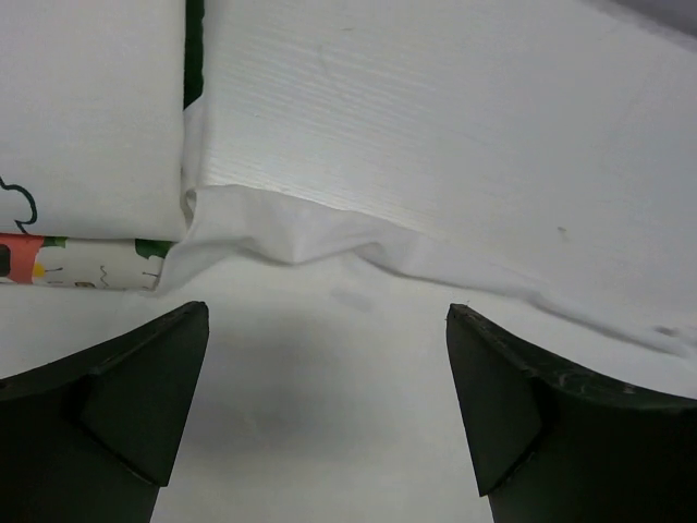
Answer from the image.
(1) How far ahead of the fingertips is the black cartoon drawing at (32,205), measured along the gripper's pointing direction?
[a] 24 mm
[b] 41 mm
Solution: b
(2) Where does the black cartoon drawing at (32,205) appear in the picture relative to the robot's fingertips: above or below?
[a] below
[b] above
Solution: b
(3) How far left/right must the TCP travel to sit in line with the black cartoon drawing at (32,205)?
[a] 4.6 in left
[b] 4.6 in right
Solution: a
